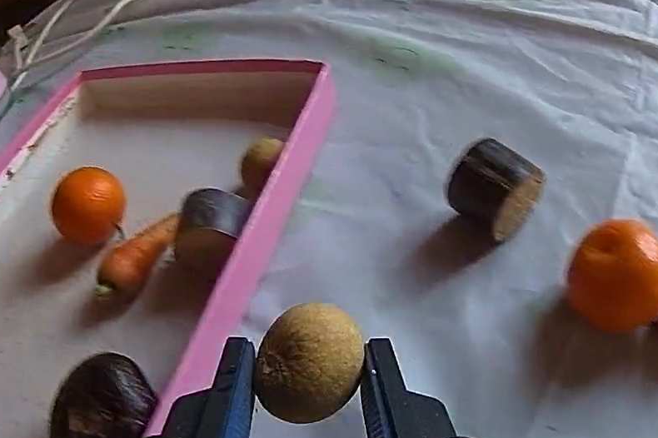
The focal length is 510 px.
Is the right half of the image free of the dark fruit located at 102,409? Yes.
Would it be wrong to deny that the small tan round fruit located at 311,352 is to the left of the dark fruit located at 102,409, from the camera's perspective? No.
